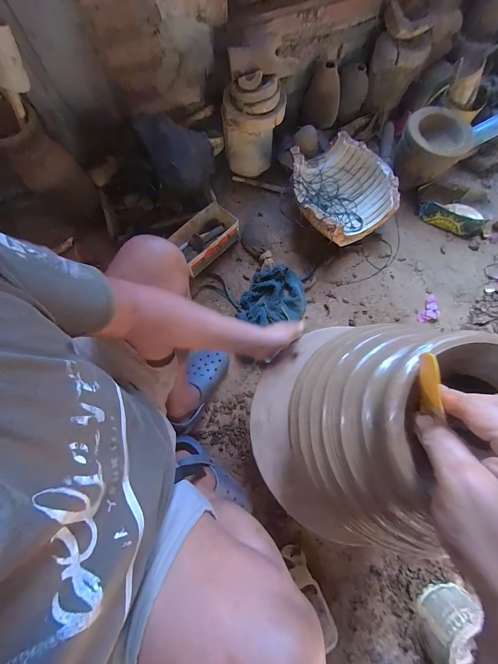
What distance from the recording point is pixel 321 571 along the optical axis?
2.188 feet

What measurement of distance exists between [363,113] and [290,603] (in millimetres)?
1372

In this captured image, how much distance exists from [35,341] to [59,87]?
0.906 m

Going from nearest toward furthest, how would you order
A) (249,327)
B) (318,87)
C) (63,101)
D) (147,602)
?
(147,602) → (249,327) → (63,101) → (318,87)

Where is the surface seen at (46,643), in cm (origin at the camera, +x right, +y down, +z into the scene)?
(-12.0, 18.5, 15.4)

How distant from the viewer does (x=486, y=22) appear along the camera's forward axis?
0.973 meters

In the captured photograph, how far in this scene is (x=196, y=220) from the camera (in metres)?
0.872

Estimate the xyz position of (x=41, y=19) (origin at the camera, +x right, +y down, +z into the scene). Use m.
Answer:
(-0.486, -0.732, 0.606)

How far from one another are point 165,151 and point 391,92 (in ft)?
2.741

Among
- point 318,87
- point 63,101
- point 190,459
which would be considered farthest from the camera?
point 318,87

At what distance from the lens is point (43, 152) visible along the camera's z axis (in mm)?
728

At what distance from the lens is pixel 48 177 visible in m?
0.751

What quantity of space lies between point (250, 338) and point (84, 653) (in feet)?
1.285

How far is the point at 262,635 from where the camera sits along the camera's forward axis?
0.261 m

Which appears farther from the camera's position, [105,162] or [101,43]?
[105,162]

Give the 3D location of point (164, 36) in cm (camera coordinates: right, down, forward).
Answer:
(-23.8, -82.6, 72.5)

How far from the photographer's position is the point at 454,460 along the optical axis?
160 millimetres

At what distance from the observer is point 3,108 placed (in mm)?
672

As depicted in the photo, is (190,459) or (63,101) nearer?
(190,459)

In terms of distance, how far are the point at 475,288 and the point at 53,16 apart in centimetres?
137.9

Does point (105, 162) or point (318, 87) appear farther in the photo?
point (318, 87)

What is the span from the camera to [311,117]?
3.312 feet

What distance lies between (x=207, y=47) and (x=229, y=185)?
1.183ft
